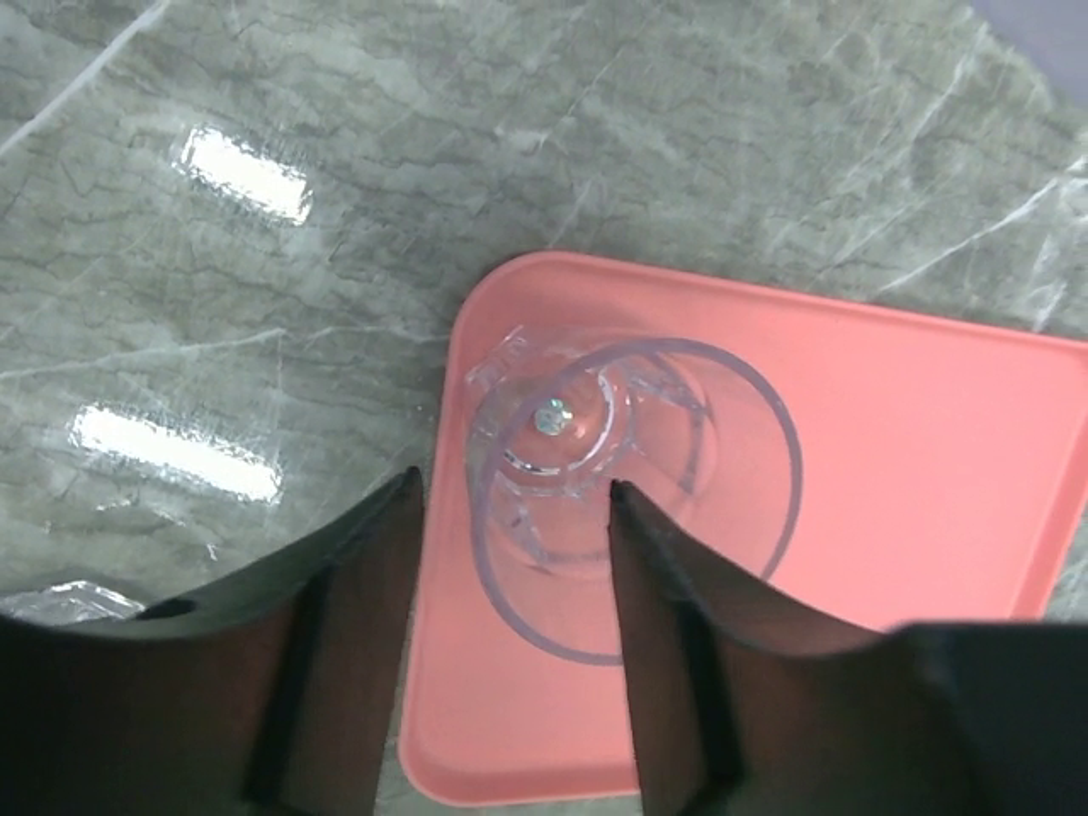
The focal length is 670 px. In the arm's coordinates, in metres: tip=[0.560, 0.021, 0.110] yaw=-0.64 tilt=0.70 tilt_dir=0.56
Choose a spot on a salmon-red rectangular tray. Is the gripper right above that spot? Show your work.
Salmon-red rectangular tray: at (942, 432)
Going straight down, the gripper lands at: (454, 407)
Error right in the picture: about 0.214 m
Error up in the picture: about -0.023 m
Picture right, in the arm's axes = (cos(yaw), sin(yaw)) = (cos(-0.64), sin(-0.64)) = (0.802, -0.597)
Picture up, in the arm's axes = (-sin(yaw), cos(yaw)) = (0.597, 0.802)
Move = error right * picture right + error up * picture up = 0.214 * (0.802, -0.597) + (-0.023) * (0.597, 0.802) = (0.158, -0.146) m
Target = tip + move = (0.560, 0.021) + (0.158, -0.146) = (0.718, -0.125) m
Length of the move = sqrt(0.158^2 + (-0.146)^2) = 0.215 m
Lined up (within 0.02 m)? 0.215 >= 0.02, so no
